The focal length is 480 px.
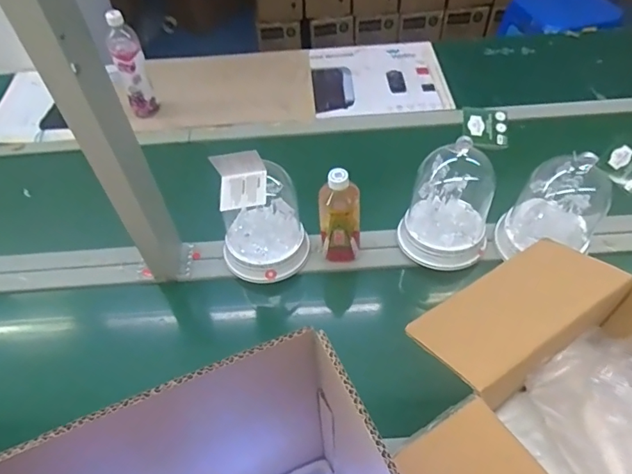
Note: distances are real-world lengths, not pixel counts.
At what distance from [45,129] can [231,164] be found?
0.712 meters

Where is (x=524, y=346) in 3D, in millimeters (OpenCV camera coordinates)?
(231, 122, 522)

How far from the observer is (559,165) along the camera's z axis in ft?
2.536

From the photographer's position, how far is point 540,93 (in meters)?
1.178

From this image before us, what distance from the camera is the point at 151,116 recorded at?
1176 millimetres

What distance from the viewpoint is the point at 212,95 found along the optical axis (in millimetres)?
1328

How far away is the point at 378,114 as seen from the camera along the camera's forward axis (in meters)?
1.145

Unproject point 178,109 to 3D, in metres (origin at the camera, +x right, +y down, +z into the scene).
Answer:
(-0.346, -0.316, 1.241)

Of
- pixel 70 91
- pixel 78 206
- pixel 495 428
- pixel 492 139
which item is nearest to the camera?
pixel 495 428

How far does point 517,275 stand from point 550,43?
3.105 feet

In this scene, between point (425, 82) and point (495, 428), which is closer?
point (495, 428)

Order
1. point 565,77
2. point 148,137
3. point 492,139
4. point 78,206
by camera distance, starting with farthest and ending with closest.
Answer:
point 78,206 > point 565,77 > point 148,137 > point 492,139

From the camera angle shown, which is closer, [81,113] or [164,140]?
[81,113]

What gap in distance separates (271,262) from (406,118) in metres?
0.553

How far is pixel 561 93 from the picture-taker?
1.169 m

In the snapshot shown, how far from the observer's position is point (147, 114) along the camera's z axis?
1.168 meters

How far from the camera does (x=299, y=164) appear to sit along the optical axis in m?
1.198

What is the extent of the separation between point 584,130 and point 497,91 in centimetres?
22.3

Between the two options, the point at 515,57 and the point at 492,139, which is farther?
the point at 515,57

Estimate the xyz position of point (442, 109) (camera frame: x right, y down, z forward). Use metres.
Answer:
(0.293, -0.291, 1.150)

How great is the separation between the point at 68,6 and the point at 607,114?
1.045 m

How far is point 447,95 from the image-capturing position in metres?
1.191

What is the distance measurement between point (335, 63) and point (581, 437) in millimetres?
1030
